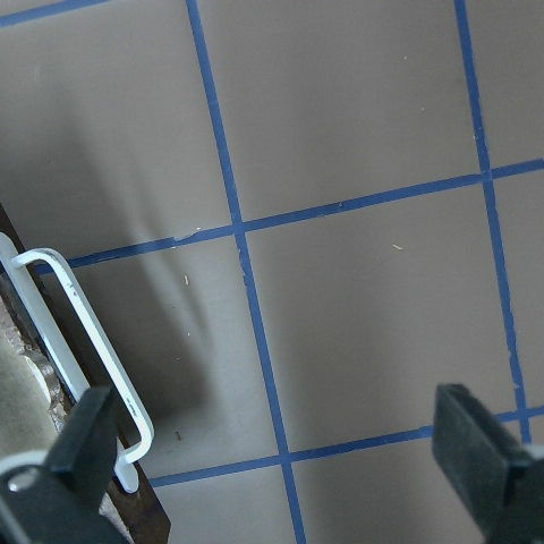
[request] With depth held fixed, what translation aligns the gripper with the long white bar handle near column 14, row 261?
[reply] 6.6 in left, then 0.1 in up
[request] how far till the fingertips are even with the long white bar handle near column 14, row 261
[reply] 8.0 in
